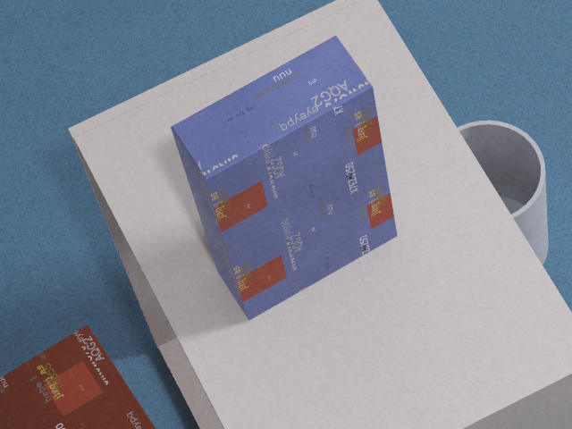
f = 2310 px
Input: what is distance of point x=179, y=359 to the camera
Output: That's 1.54 m.
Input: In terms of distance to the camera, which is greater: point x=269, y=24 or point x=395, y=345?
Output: My answer is point x=269, y=24.
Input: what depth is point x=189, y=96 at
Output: It's about 1.30 m away.
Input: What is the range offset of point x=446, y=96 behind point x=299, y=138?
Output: Around 0.51 m deeper.
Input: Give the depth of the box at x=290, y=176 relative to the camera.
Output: Maybe 1.13 m.
